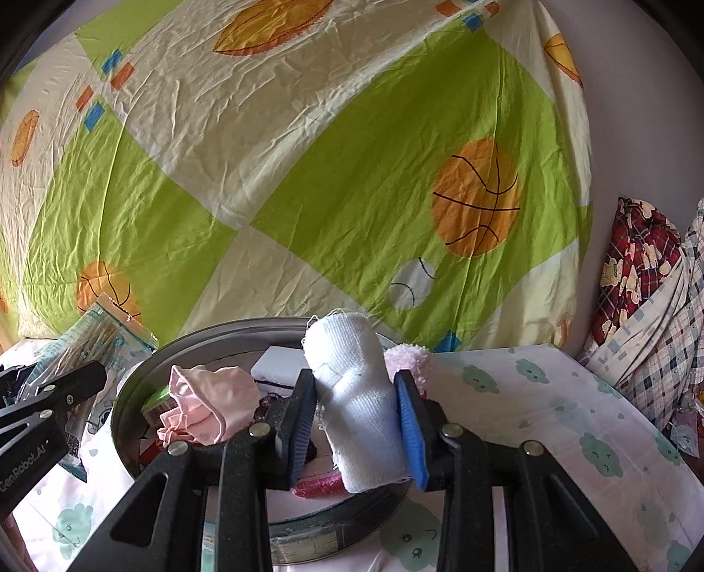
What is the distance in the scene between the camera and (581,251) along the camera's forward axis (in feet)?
1.05

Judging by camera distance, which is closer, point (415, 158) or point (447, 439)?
point (447, 439)

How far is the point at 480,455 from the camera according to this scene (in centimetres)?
5.8

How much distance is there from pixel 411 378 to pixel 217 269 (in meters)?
0.30

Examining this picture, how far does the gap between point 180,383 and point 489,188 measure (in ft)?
1.35

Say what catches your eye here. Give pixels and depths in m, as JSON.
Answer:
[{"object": "white bandage roll", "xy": [355, 401], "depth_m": 0.103}, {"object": "sparkly pink strip", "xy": [316, 487], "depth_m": 0.146}, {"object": "white block", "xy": [278, 363], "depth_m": 0.295}, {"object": "crumpled pink cloth", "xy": [206, 406], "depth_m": 0.160}, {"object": "round metal tray", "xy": [139, 387], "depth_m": 0.188}]

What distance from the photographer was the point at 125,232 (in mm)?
270

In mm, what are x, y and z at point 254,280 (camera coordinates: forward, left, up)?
(344, 126, 9)

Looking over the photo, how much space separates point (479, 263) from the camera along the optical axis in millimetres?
352

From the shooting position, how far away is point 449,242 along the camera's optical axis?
1.122 ft

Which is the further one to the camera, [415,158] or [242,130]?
[415,158]

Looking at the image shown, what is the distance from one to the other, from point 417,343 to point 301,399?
1.029 ft

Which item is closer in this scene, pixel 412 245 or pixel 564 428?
pixel 564 428

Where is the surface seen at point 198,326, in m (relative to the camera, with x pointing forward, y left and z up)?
(0.355, 0.222, -0.055)

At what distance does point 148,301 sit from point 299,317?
22.7 cm

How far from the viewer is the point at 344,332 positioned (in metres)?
0.12

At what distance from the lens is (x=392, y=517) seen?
0.14 m

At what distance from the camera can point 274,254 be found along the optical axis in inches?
13.19
